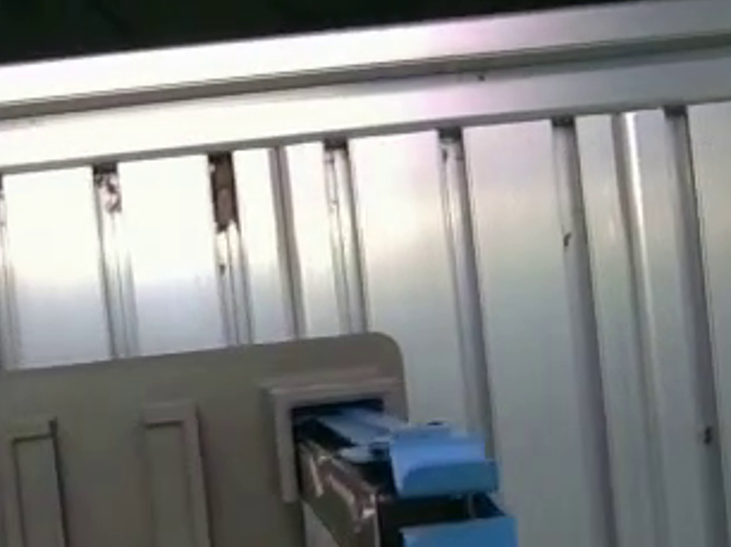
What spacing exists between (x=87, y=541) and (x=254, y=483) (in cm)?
5.9

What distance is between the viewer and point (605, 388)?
0.343 metres

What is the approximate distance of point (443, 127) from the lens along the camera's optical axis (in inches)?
13.45

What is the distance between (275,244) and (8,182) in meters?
0.094

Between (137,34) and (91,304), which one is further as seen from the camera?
(137,34)

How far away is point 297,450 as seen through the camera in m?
0.280

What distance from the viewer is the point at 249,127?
0.329 metres

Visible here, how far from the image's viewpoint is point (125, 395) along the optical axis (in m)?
0.307

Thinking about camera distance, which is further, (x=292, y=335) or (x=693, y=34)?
(x=693, y=34)

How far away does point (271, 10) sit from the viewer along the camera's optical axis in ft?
3.875

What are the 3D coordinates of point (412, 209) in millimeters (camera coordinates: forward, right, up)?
(336, 15, 22)

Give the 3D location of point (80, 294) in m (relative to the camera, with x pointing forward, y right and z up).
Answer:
(0.316, -0.098, -0.007)

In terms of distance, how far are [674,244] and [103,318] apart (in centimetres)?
20.0

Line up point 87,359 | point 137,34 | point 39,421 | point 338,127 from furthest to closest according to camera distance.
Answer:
point 137,34
point 338,127
point 87,359
point 39,421

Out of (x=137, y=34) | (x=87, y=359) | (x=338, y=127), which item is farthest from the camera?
(x=137, y=34)

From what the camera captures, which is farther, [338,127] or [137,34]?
[137,34]

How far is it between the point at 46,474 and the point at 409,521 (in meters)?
0.168

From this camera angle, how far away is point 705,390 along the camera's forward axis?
35.2 cm

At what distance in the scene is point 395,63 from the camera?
1.106ft

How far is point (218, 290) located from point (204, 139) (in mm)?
52

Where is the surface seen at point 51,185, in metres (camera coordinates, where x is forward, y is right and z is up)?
(0.317, -0.108, 0.031)

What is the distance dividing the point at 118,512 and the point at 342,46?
0.176m

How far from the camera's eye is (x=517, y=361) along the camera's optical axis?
33.9 centimetres
